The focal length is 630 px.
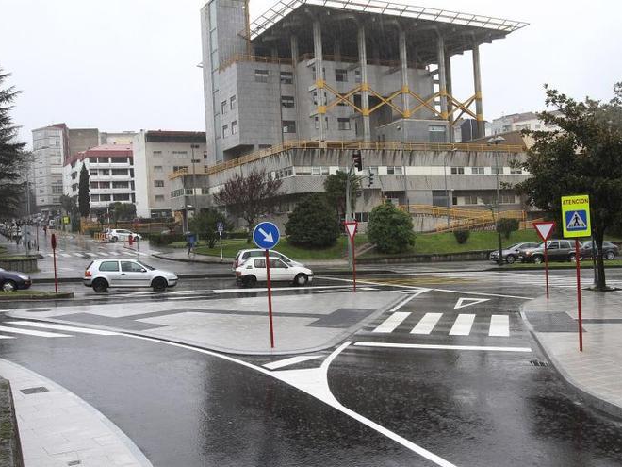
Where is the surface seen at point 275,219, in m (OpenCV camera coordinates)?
(-3.50, -1.41, 62.61)

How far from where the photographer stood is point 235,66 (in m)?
71.3

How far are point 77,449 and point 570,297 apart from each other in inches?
695

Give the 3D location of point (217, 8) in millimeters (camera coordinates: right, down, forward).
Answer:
(-11103, -26722, 74888)

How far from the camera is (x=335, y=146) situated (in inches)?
2480

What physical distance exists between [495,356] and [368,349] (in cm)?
249

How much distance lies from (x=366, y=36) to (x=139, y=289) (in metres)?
53.8

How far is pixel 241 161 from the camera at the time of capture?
67813 mm

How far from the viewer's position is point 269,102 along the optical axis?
239ft

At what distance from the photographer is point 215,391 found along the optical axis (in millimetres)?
9150

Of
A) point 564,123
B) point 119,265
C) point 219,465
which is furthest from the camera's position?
point 119,265

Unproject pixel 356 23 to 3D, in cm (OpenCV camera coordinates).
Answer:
(494, -2269, 6761)

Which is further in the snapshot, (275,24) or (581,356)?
(275,24)

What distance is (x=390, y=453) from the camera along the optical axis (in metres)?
6.33

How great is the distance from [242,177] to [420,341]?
46.0 meters

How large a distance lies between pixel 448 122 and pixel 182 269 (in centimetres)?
4299

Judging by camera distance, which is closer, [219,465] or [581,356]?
[219,465]

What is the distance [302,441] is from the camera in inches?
266

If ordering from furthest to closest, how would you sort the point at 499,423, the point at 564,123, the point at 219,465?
1. the point at 564,123
2. the point at 499,423
3. the point at 219,465

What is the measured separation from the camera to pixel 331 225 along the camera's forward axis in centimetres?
4944

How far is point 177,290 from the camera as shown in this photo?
27.4 metres

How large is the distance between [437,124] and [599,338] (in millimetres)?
62712
